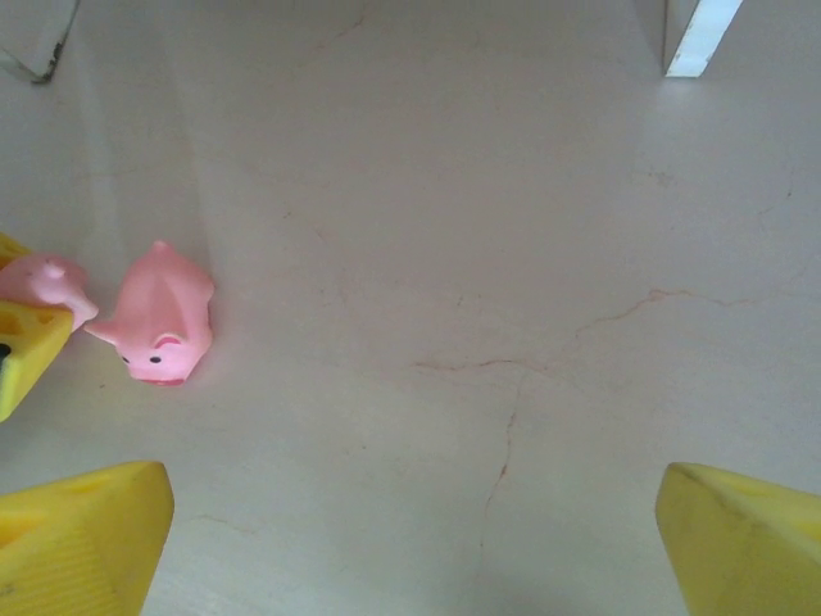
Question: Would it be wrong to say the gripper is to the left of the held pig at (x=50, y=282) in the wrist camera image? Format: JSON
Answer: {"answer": "yes"}

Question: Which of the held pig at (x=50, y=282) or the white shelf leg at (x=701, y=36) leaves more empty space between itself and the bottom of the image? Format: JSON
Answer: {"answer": "the white shelf leg"}

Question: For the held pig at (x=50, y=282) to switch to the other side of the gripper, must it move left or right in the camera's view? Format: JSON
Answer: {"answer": "right"}

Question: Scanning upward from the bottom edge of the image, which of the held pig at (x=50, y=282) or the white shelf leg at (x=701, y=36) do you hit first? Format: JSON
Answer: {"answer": "the held pig"}

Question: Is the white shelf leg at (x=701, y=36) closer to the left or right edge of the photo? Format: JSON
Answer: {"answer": "right"}

